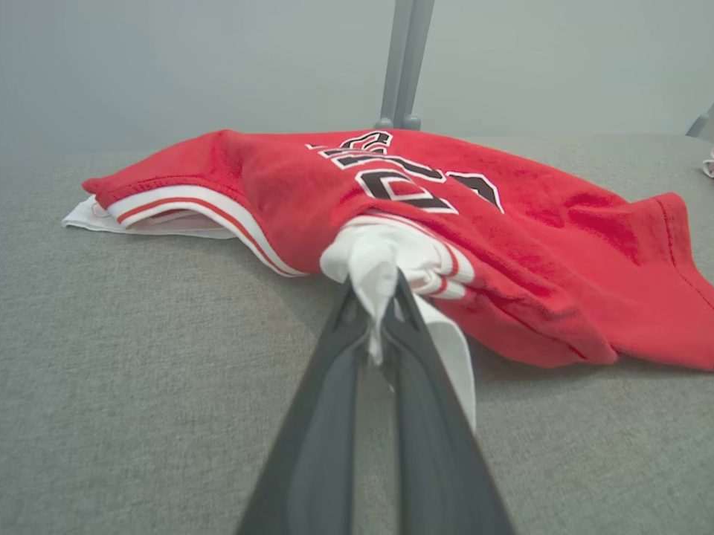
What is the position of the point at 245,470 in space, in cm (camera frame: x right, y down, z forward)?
(-4.6, 8.4, 15.2)

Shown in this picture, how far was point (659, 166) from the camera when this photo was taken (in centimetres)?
38.3

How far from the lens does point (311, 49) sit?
1.846ft

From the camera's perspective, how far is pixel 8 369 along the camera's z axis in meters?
0.170

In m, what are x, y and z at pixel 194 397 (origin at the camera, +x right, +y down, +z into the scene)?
(-0.074, 0.060, 0.169)

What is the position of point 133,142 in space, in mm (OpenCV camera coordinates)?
(-360, -203, 583)

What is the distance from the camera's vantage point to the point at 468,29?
2.003 ft

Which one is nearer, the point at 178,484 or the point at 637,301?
the point at 178,484

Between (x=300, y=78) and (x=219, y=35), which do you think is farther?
(x=300, y=78)

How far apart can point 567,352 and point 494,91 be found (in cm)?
68.8

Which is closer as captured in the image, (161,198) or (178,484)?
(178,484)

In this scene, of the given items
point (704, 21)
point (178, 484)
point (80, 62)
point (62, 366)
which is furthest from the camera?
point (704, 21)

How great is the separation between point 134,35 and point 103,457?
0.549 m

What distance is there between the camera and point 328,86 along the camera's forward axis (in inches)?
24.24

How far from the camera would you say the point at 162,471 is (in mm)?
149

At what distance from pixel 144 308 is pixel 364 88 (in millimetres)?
570

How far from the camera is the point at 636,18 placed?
2.183 feet

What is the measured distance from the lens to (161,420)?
0.161 m

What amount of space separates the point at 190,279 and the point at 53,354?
2.85 inches

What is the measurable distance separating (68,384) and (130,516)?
0.069 m

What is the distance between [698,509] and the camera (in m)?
0.158

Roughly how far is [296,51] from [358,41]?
10.3cm

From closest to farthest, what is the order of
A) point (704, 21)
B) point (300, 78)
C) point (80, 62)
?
point (80, 62) → point (300, 78) → point (704, 21)
